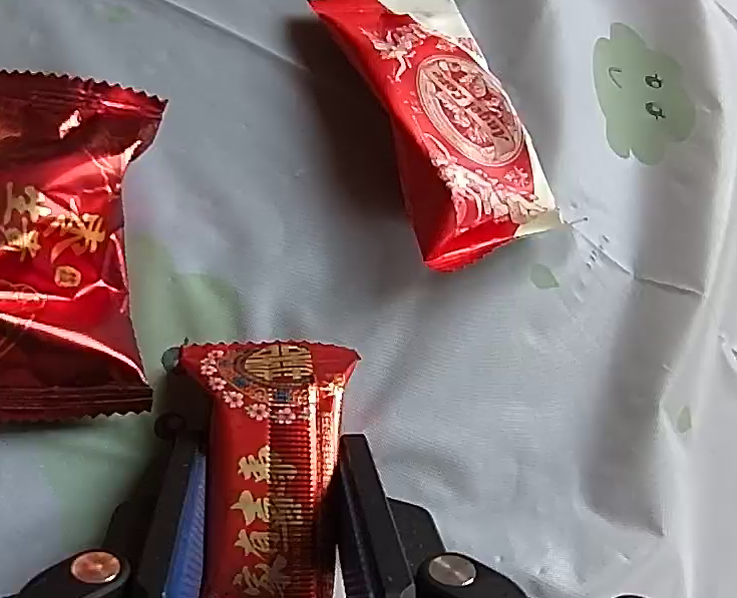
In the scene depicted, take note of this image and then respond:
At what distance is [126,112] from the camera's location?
0.394ft

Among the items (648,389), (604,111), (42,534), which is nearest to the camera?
(42,534)

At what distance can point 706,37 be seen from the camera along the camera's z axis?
222 mm

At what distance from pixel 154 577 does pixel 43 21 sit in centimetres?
14.6

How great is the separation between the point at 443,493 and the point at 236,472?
49 mm

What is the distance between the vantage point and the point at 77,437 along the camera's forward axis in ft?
0.36

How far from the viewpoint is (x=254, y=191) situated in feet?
0.47

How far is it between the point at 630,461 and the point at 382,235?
0.280ft

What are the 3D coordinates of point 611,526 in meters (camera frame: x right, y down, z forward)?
(0.062, 0.055, 0.137)

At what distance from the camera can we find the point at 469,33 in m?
0.17

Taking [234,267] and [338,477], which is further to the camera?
[234,267]

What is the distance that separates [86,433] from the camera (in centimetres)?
11.2

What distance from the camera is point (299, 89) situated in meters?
0.16

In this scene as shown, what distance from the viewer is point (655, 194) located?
182 mm

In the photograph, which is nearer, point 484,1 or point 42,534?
point 42,534

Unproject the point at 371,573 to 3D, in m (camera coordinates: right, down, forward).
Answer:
(0.002, 0.039, 0.083)

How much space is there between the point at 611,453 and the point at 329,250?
0.285 ft

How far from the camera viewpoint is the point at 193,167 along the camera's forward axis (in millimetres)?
140

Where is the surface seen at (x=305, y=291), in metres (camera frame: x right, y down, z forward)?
(-0.014, -0.002, 0.138)

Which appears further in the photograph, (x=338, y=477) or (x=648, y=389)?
(x=648, y=389)

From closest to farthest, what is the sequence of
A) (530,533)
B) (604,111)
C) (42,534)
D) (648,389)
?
(42,534), (530,533), (648,389), (604,111)

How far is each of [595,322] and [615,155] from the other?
6.0 cm
